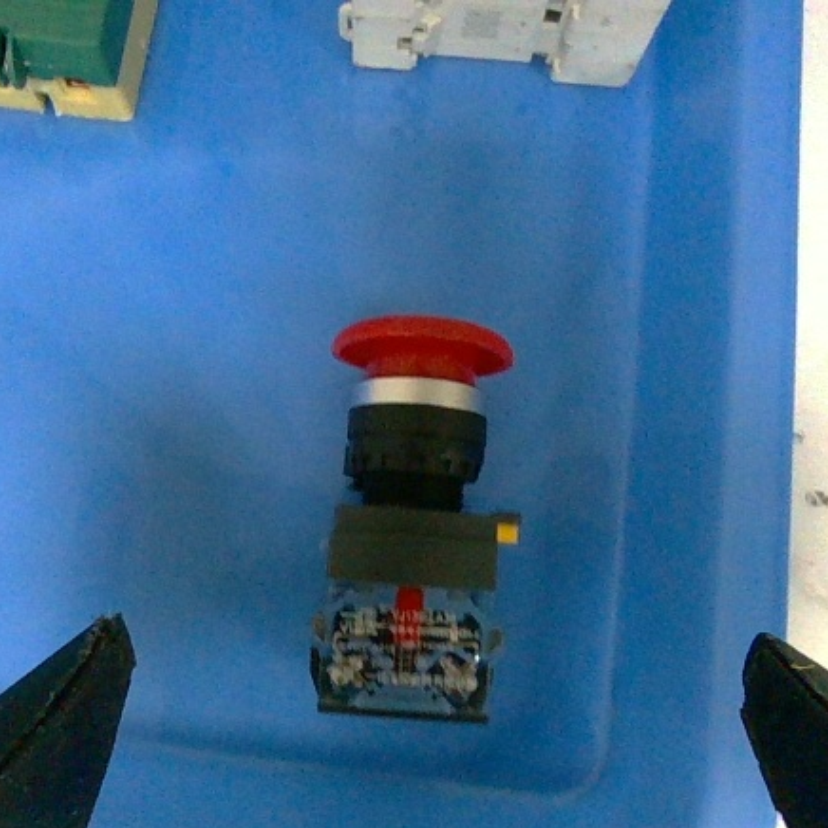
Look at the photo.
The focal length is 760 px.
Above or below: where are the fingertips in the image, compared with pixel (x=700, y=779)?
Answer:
The fingertips appear above pixel (x=700, y=779) in the image.
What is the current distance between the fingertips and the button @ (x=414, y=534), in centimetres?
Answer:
From the end effector fingertips to the button @ (x=414, y=534) it is 4.4 centimetres.
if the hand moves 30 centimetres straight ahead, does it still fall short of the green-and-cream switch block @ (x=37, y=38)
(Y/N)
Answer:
N
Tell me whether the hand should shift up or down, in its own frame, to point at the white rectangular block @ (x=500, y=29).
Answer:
In the end effector's frame, pointing straight at the white rectangular block @ (x=500, y=29) requires the gripper to move up.
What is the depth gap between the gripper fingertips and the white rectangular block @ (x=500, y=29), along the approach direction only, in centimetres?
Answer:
The gripper's remaining advance to be level with the white rectangular block @ (x=500, y=29) is 14.2 centimetres.
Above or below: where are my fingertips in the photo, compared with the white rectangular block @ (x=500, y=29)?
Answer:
In the photo, the fingertips are below the white rectangular block @ (x=500, y=29).
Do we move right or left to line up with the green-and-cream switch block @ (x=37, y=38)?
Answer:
Relative to the gripper, the green-and-cream switch block @ (x=37, y=38) is on the left.
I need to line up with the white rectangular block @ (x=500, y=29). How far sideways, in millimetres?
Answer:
To be in line with the white rectangular block @ (x=500, y=29), the fingertips should slide 28 millimetres right.
